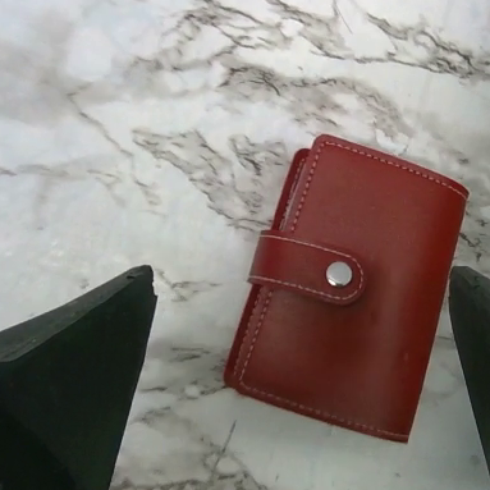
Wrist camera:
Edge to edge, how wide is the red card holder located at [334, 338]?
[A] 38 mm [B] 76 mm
B
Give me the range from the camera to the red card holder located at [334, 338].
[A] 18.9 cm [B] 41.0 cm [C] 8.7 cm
A
